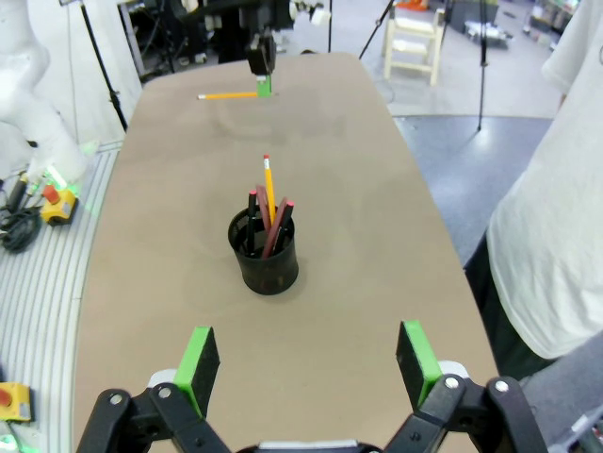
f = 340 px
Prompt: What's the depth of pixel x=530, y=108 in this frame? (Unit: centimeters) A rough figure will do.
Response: 229

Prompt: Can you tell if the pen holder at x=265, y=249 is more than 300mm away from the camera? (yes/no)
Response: Yes

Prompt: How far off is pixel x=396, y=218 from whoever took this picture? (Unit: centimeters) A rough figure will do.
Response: 54

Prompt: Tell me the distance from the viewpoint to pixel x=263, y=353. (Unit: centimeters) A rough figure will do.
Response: 42

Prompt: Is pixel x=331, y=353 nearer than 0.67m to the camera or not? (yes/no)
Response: Yes

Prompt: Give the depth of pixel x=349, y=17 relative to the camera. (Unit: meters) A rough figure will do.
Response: 3.22

